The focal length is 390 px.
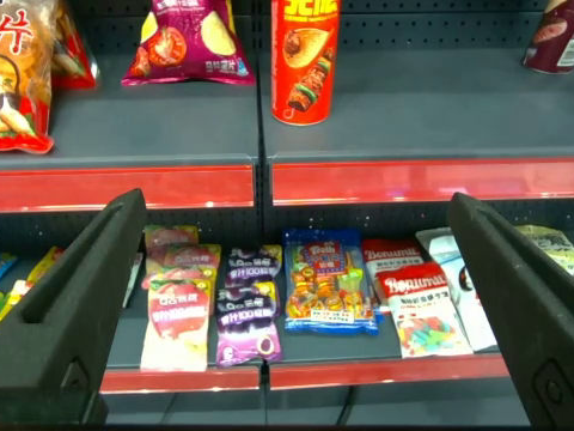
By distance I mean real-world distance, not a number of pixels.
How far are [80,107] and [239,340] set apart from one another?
0.428 m

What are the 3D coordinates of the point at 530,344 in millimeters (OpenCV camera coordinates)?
(57, 30, 94)

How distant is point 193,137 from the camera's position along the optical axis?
39.8cm

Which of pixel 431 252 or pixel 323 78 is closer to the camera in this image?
pixel 323 78

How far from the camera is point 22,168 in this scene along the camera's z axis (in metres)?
0.357

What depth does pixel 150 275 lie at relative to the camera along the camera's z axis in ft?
2.411

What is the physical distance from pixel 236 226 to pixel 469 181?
512mm

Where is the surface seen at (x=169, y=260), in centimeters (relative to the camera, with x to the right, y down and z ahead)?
(-23.0, 8.9, 75.9)

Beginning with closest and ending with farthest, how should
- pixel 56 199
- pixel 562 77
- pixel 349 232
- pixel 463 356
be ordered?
1. pixel 56 199
2. pixel 562 77
3. pixel 463 356
4. pixel 349 232

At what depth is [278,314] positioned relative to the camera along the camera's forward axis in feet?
2.305

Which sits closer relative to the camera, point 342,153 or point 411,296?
point 342,153

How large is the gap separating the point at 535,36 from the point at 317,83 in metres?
0.364

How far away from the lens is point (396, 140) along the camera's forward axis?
39.9 cm

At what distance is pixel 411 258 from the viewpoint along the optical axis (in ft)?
2.571

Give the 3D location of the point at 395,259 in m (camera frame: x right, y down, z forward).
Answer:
(0.214, 0.087, 0.782)

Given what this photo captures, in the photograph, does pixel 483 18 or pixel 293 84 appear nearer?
pixel 293 84

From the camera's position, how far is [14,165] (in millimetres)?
357

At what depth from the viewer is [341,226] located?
33.20 inches

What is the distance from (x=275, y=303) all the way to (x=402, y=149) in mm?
421

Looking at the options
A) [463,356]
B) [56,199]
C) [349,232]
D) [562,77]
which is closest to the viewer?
[56,199]

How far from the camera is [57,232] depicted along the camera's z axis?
836mm

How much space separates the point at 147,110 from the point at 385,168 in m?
0.274

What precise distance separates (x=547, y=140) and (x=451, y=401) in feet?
2.825
